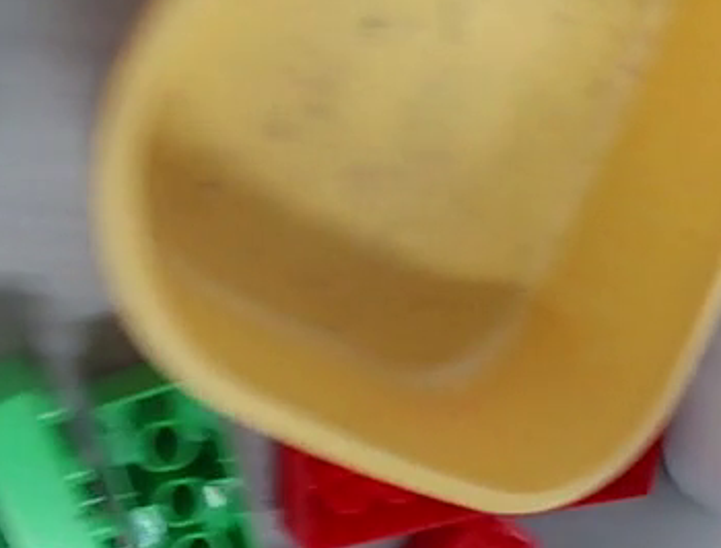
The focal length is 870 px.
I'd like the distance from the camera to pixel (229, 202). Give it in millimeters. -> 219 mm
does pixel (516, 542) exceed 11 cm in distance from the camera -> Yes
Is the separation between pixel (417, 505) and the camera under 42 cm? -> Yes
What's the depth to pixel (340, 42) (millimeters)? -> 225 mm
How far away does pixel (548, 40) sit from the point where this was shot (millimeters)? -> 257 mm
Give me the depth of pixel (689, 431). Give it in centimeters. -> 29.6 cm
